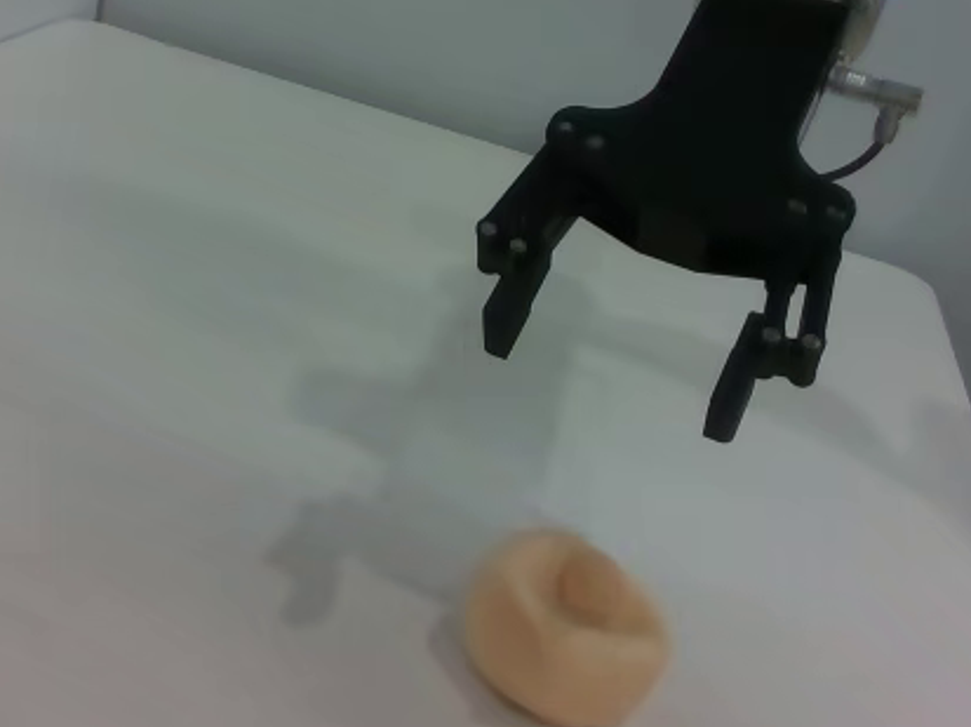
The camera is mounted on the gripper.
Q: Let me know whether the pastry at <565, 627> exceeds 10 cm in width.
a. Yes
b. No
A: b
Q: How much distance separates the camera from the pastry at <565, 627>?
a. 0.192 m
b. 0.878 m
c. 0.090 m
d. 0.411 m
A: d
